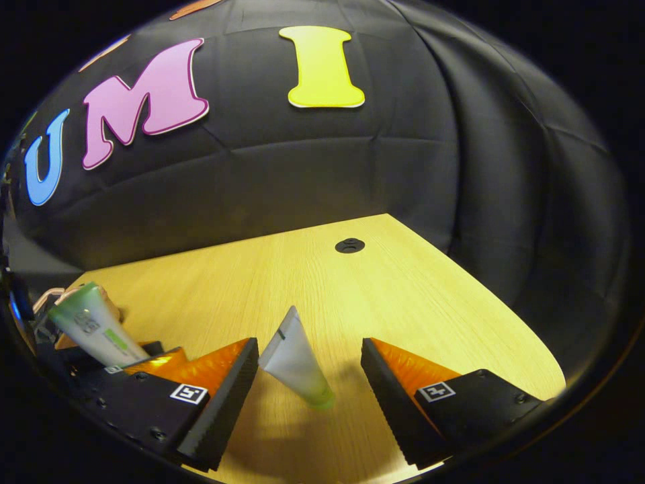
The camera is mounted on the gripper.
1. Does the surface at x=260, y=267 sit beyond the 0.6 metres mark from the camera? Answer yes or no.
no
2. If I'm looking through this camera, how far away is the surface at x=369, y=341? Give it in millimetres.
135 millimetres
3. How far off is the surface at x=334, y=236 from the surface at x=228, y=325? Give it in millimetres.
284 millimetres
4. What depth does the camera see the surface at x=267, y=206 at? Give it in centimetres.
45 centimetres
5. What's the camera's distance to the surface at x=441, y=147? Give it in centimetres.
44 centimetres
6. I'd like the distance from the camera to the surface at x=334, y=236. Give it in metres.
0.44 metres
